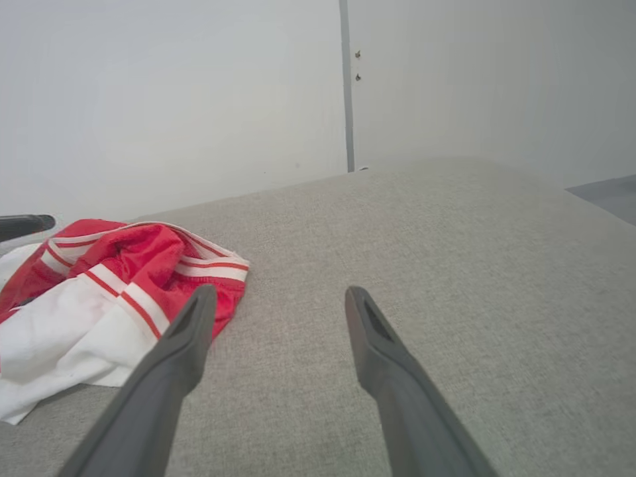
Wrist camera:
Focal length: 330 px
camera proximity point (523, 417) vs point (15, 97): point (523, 417)
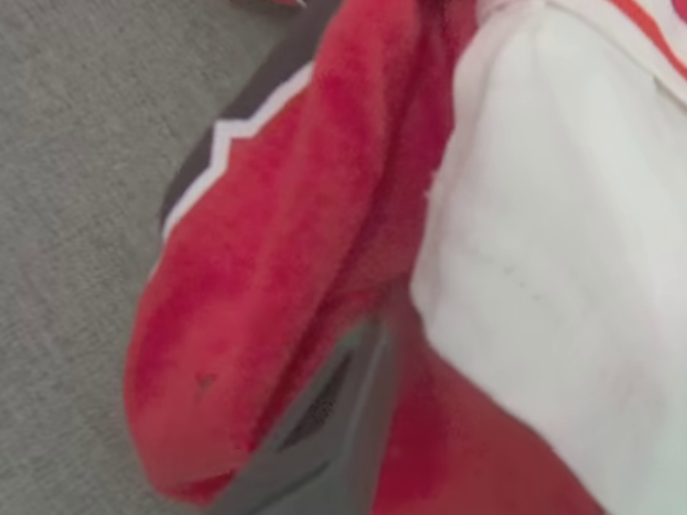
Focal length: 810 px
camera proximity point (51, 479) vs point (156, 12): point (51, 479)
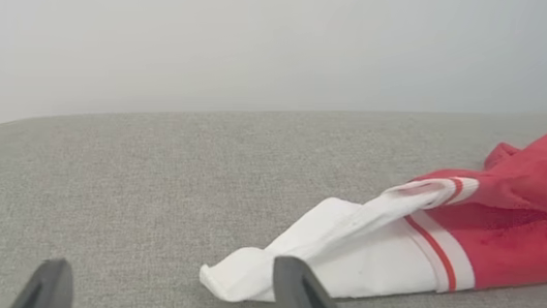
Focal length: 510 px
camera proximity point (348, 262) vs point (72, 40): point (348, 262)
